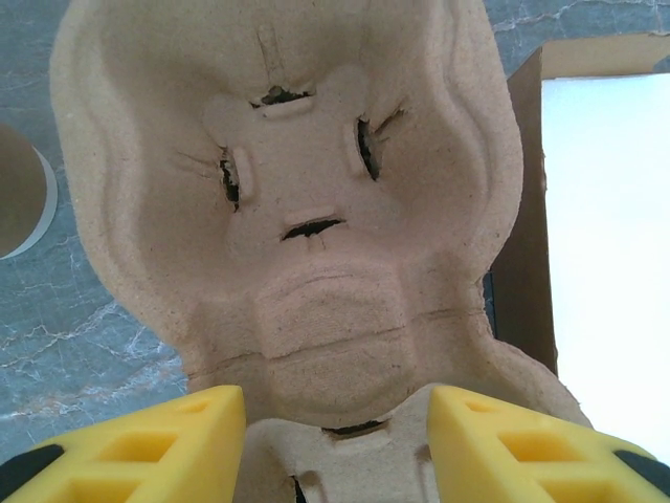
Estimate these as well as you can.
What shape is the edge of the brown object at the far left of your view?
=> Round
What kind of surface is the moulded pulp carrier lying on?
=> A grey, veined, marble-like surface
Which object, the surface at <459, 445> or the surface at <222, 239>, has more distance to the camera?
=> surface at <222, 239>
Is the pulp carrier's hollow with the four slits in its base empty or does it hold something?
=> The hollow is empty.
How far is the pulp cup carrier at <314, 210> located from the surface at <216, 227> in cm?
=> 3.1
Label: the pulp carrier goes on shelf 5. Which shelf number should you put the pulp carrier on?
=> The pulp carrier should go on shelf 5.
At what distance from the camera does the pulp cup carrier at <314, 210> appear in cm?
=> 13.3
